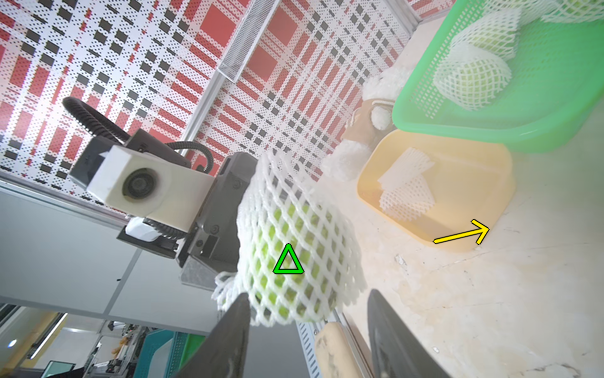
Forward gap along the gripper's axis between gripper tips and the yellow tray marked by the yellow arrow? 16.7 cm.
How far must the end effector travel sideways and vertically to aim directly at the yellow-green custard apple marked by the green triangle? Left by 0.9 cm / up by 0.4 cm.
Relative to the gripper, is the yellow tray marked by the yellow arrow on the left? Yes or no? No.
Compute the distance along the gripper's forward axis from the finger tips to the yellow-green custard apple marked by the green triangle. 2.4 cm.
